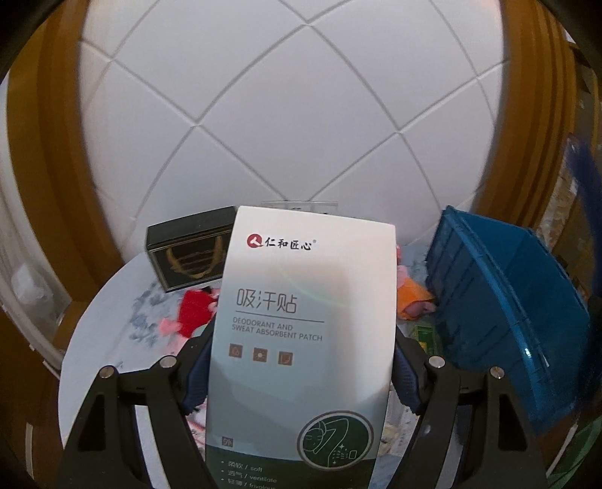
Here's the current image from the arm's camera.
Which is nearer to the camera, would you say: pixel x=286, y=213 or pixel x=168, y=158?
Pixel x=286, y=213

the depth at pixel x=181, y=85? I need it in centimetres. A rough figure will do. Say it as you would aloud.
Forty-six centimetres

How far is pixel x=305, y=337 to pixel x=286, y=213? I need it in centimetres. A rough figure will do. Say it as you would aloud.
Five centimetres

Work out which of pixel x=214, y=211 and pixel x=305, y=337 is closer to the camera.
Pixel x=305, y=337

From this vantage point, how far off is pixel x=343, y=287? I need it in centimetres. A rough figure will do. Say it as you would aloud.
Nine centimetres

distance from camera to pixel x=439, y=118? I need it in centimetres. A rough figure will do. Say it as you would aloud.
Fifty-seven centimetres

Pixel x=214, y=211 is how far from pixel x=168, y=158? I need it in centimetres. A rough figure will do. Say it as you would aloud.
Twenty-four centimetres

